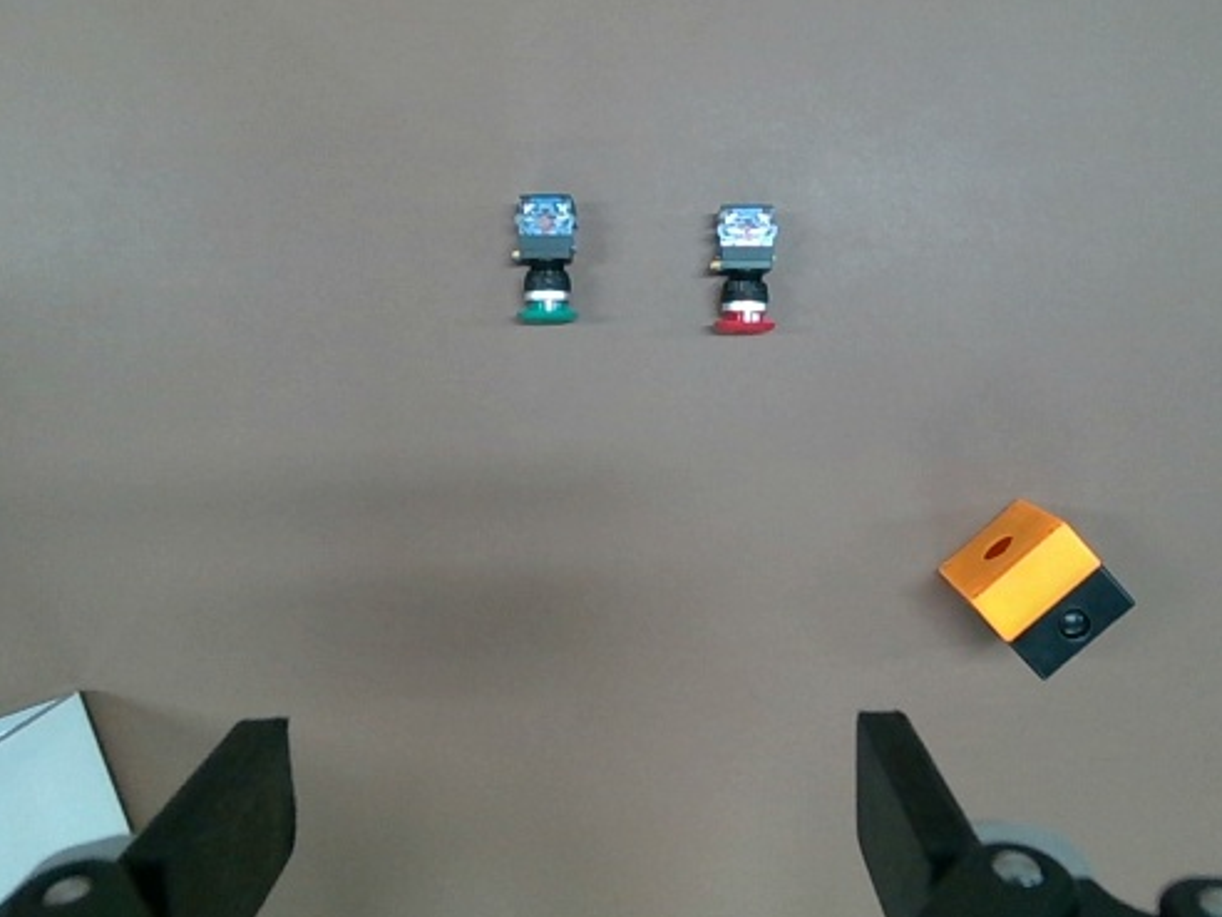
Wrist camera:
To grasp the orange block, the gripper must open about 7 centimetres.
